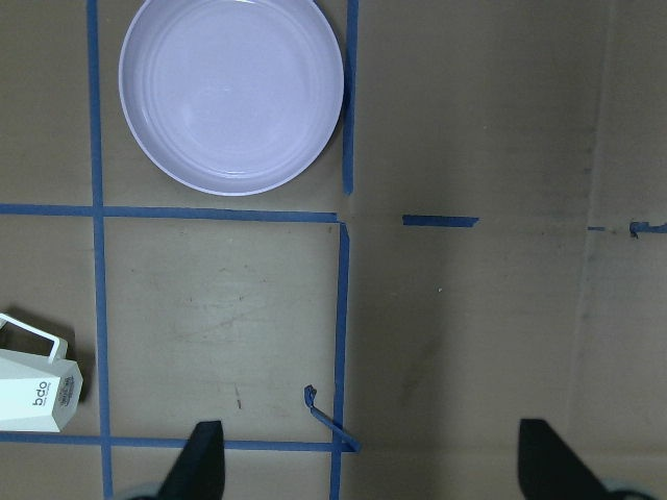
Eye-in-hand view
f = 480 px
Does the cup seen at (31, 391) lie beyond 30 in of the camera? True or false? False.
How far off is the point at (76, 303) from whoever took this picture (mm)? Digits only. 482
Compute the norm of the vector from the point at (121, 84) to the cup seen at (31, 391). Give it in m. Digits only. 0.28
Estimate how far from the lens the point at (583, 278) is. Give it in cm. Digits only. 48
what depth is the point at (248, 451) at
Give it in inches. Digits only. 20
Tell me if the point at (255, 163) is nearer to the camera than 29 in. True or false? True.
